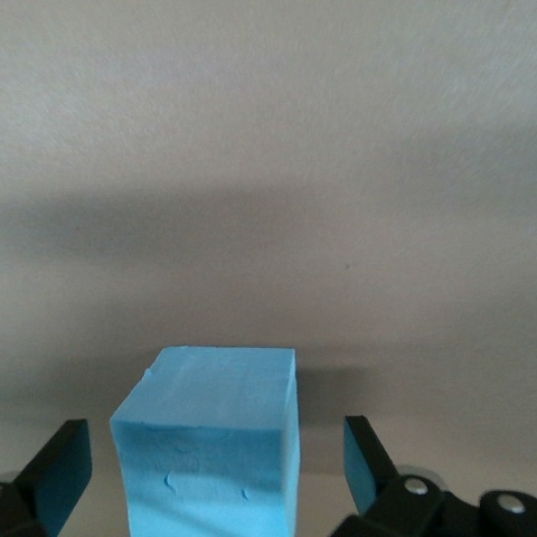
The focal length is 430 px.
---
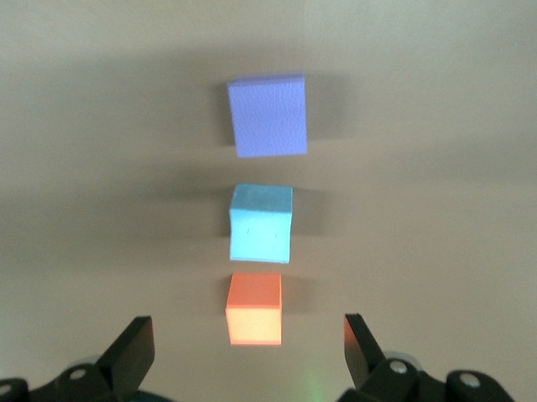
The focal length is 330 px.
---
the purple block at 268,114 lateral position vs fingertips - right 11 mm
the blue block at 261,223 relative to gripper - right 3 mm; up 21 mm; forward 157 mm
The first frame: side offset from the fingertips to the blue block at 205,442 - left 2 mm
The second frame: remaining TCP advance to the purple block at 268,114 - 115 mm
